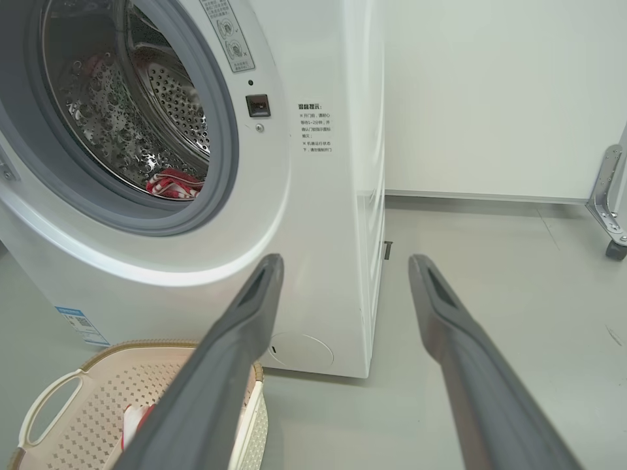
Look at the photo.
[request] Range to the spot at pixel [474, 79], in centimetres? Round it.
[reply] 70 centimetres.
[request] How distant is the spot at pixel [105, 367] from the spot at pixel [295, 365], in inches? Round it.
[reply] 11 inches.
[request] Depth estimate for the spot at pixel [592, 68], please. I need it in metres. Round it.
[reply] 0.62 metres.
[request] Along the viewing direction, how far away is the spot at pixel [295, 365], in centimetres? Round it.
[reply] 53 centimetres.
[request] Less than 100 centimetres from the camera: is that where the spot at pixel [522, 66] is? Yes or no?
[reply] Yes.
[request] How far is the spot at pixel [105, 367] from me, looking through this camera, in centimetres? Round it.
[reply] 48 centimetres.
